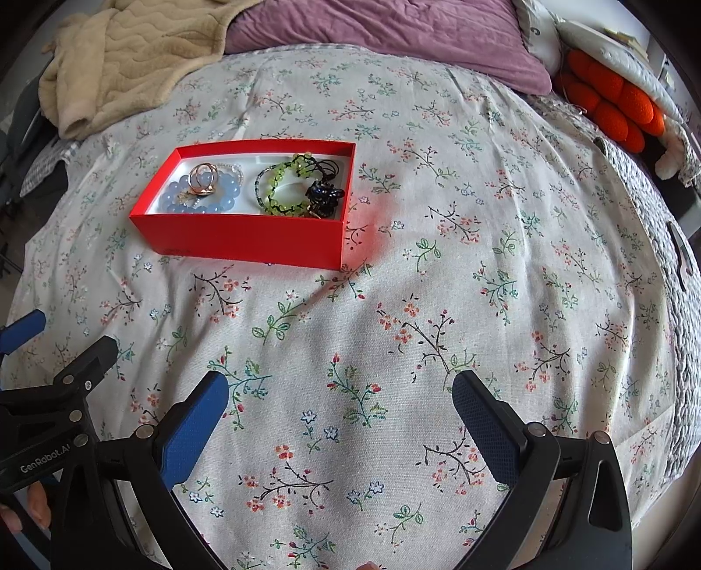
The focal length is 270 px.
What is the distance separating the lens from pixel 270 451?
0.523 ft

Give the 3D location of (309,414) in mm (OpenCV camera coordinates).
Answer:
(-23, 81, 174)

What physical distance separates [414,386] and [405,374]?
0.011 meters

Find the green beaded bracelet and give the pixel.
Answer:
(285, 191)

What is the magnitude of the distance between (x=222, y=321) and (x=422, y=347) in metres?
0.153

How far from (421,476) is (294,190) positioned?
23.8 centimetres

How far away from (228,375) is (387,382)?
11.6 cm

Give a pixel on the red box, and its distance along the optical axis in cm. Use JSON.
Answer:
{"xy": [246, 239], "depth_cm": 19.3}

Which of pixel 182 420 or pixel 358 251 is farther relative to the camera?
pixel 358 251

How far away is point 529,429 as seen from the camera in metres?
0.063

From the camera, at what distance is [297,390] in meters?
0.181

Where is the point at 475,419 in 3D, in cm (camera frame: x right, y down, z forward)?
(5.0, 4.7, 8.6)

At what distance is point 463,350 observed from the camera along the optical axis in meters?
0.190

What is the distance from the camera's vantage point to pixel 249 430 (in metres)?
0.165

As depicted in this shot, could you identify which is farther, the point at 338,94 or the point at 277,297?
the point at 338,94

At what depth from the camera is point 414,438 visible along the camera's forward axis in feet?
0.534

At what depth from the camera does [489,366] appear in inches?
7.26

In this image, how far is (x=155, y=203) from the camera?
0.193 m

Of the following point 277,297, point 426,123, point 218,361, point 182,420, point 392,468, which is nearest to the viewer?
point 182,420
